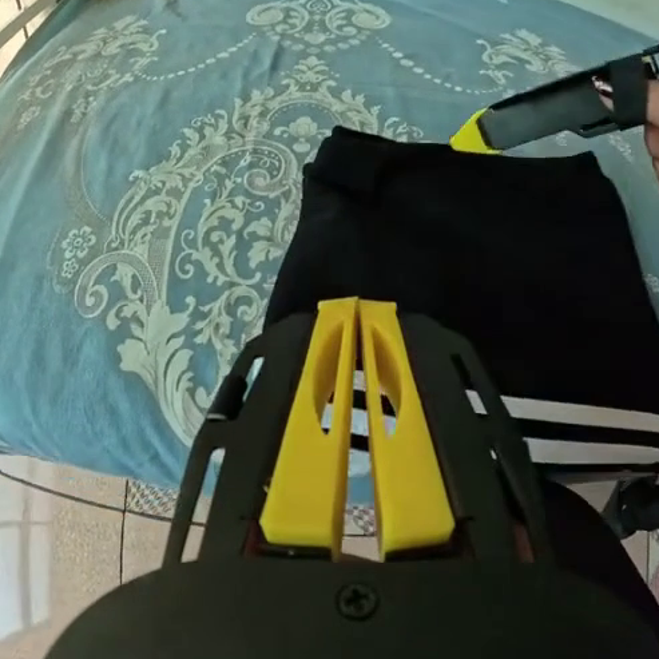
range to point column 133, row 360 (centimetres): 30.7
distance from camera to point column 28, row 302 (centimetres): 32.8
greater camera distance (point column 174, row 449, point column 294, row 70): point column 294, row 70
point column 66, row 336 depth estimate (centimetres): 31.5
